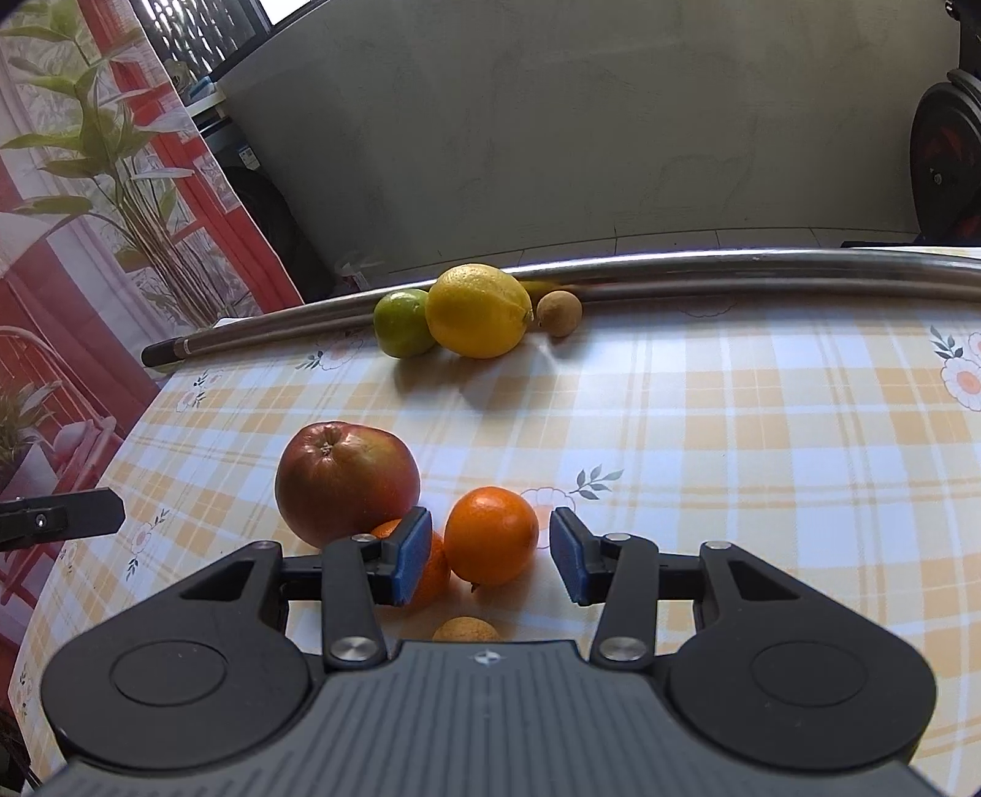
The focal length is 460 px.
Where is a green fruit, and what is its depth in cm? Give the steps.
Pixel: (400, 325)
Edges: (397, 290), (408, 357)
Apparent size = sqrt((408 - 397)^2 + (357 - 290)^2) = 68 px
Physical size: about 4.5 cm
Depth = focal length * physical size / apparent size = 460 * 4.5 / 68 = 30.4 cm
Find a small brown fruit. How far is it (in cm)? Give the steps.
Pixel: (560, 311)
Edges: (541, 298), (576, 326)
Apparent size = sqrt((576 - 541)^2 + (326 - 298)^2) = 45 px
Physical size: about 2.6 cm
Depth = focal length * physical size / apparent size = 460 * 2.6 / 45 = 26.6 cm
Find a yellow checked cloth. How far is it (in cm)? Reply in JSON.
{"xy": [812, 433], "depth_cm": 16.6}
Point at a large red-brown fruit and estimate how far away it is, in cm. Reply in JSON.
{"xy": [345, 480], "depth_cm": 17.9}
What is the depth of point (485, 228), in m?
1.380
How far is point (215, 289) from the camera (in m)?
0.805
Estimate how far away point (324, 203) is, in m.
1.453
